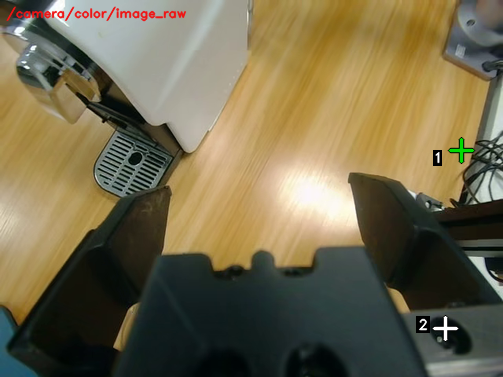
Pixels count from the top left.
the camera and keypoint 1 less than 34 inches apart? yep
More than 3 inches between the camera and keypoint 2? nope
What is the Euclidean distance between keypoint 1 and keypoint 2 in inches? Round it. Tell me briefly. I get 17 inches.
